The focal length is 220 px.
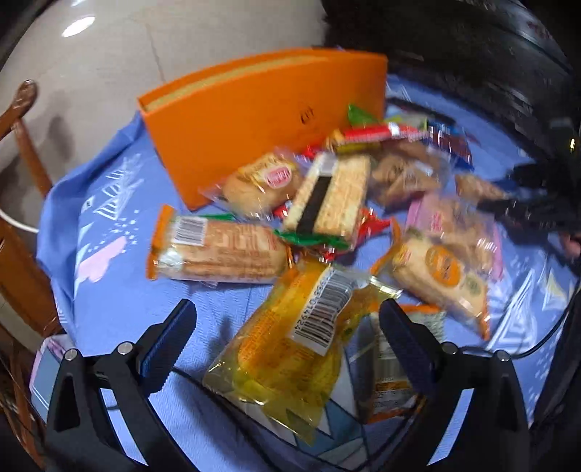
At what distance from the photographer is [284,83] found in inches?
7.16

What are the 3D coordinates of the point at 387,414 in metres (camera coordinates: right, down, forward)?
(0.059, 0.104, 0.092)

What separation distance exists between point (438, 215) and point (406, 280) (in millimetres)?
69

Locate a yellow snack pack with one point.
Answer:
[291,349]

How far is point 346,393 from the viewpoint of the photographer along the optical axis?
0.11 metres

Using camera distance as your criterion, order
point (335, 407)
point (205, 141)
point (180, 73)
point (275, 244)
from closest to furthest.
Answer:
point (335, 407)
point (275, 244)
point (205, 141)
point (180, 73)

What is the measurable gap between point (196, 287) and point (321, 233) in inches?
4.26

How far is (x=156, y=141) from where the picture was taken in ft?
0.49

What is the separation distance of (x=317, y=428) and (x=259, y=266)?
0.11 metres

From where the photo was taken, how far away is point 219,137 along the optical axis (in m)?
0.18

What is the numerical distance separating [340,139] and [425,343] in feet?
0.50

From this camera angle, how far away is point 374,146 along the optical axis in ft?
0.56

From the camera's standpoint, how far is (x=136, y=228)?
0.729 feet

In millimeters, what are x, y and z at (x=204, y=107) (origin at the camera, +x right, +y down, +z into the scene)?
(-70, -110, 155)

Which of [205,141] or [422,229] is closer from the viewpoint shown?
[422,229]

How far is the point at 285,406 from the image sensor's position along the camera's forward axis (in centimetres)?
10.9

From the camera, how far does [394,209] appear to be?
196 mm

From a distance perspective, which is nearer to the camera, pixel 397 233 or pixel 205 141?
pixel 397 233
